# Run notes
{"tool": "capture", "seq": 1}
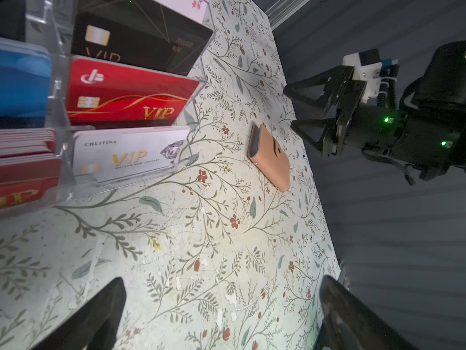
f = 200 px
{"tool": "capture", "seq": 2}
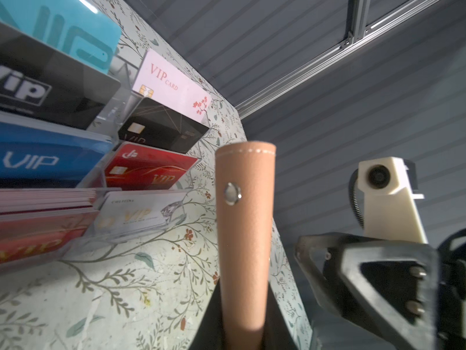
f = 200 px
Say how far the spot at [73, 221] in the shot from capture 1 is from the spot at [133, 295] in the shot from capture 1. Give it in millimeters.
~72 mm
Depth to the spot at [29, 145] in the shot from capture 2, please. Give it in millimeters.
~104 mm
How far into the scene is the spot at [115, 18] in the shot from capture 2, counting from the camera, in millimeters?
~313 mm
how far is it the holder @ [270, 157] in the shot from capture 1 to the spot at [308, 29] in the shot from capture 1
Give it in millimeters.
~461 mm
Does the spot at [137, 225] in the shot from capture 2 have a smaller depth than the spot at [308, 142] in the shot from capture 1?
yes
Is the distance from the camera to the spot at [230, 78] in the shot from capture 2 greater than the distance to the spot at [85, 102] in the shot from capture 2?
yes
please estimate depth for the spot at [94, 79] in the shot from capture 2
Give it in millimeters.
~117 mm
